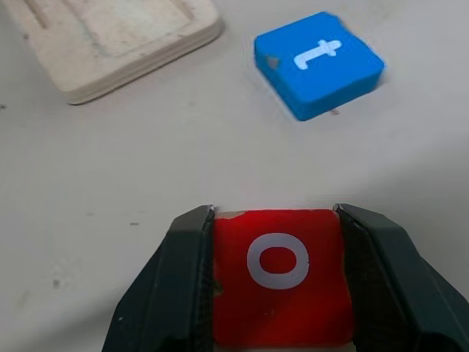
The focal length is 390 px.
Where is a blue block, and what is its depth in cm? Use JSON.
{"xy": [316, 64], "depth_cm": 11.7}
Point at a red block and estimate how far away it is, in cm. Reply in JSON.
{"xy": [282, 296], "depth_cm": 8.6}
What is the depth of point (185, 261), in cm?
7.4
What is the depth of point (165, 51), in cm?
12.8
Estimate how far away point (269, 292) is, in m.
0.087
